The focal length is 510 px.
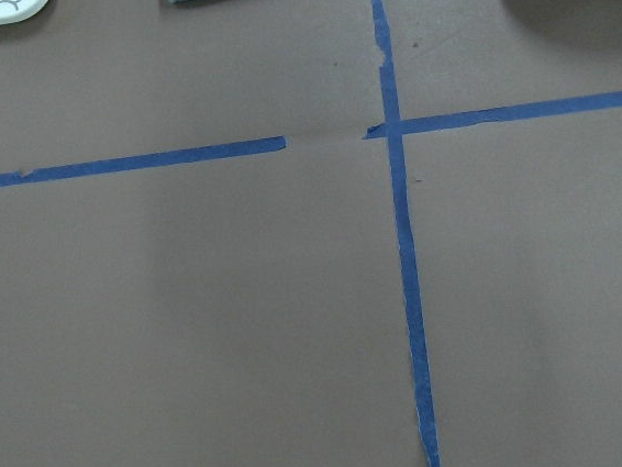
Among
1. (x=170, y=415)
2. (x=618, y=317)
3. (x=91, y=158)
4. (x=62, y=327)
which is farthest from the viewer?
(x=91, y=158)

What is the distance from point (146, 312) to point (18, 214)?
4.81 inches

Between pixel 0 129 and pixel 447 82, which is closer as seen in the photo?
pixel 447 82

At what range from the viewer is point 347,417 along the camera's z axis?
0.994 feet

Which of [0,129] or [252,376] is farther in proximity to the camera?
[0,129]

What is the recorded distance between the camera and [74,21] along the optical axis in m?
0.387

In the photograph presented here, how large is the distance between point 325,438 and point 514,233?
0.555 ft

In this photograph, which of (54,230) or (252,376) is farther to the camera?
(54,230)

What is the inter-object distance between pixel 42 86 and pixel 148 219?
138mm

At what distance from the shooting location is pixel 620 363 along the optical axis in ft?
0.946

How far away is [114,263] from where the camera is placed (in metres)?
0.343

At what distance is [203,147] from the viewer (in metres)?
0.351

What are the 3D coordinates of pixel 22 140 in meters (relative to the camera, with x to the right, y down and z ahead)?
(-0.211, -0.068, 0.372)

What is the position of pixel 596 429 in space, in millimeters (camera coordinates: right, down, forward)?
(160, 110, 283)

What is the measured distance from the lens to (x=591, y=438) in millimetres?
283

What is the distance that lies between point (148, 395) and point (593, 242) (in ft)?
0.951

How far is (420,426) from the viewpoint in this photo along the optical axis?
296 mm

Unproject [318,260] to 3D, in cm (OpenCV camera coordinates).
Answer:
(0.5, 1.8, 32.4)

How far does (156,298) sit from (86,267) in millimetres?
56

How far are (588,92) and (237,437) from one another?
1.008 feet

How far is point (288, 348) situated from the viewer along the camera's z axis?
0.316 meters

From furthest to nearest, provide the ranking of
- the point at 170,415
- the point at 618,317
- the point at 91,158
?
the point at 91,158, the point at 170,415, the point at 618,317

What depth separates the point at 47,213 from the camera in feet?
1.172
